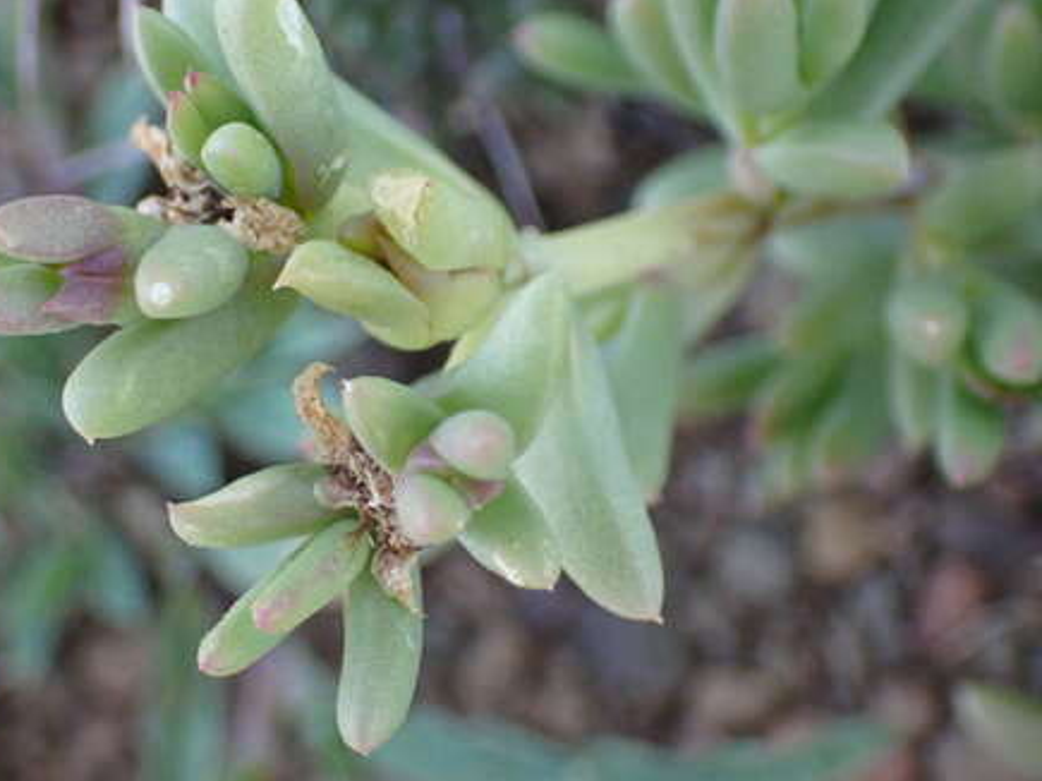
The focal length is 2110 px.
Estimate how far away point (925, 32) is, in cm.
14.2
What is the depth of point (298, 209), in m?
0.121
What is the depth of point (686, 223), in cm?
14.8
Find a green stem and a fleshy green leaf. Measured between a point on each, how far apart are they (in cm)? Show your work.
Green stem: pixel (640, 243), depth ~ 14.3 cm
Fleshy green leaf: pixel (595, 492), depth ~ 12.3 cm
Difference in the image plane ~ 1.6 cm
Depth difference = 14.3 - 12.3 = 2.0 cm
Total distance = sqrt(difference in the image plane**2 + depth difference**2) = sqrt(1.6**2 + 2.0**2) = 2.6 cm
